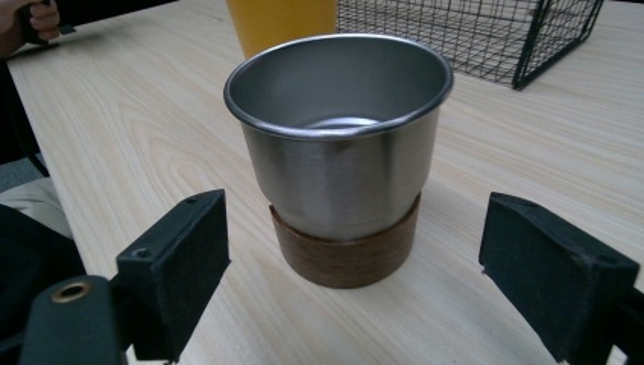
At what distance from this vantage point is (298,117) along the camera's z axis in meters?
0.155

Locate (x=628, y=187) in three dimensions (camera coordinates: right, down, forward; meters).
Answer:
(0.165, 0.003, 0.176)

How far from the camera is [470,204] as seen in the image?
0.177 meters

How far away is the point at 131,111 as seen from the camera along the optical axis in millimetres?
292

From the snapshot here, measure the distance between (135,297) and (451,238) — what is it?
140 mm

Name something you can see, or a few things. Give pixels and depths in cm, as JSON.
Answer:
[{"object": "steel cup", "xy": [342, 152], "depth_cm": 9.4}]

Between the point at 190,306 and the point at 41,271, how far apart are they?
0.922 ft

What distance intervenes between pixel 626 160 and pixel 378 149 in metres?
0.189

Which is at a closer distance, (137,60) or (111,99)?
(111,99)

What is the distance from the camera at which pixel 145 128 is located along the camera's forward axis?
267 millimetres

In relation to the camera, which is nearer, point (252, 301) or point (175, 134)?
point (252, 301)

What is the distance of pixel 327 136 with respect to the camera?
0.090 m

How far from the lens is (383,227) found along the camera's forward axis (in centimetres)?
12.4

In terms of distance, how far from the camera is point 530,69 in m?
0.281

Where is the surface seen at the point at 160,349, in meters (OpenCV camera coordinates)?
(-0.033, 0.034, 0.067)

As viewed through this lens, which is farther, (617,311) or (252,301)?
(252,301)

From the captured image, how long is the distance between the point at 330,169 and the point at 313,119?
0.215ft

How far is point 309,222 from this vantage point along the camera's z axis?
120mm
